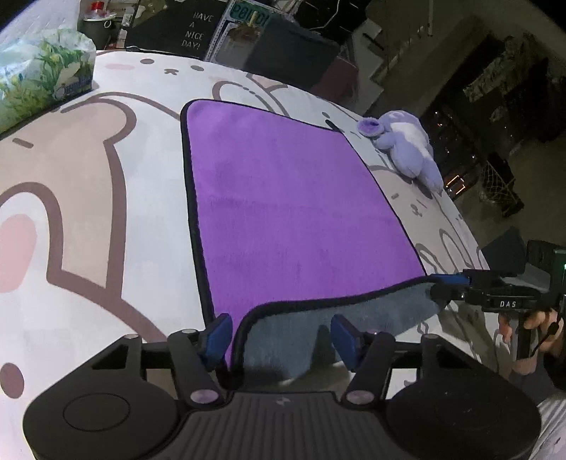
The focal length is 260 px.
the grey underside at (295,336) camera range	16.8 cm.
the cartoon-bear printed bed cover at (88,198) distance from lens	15.7 cm.
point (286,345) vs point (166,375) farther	Point (286,345).
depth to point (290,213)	24.5 cm.
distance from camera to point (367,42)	150.2 cm.
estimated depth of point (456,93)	198.6 cm.
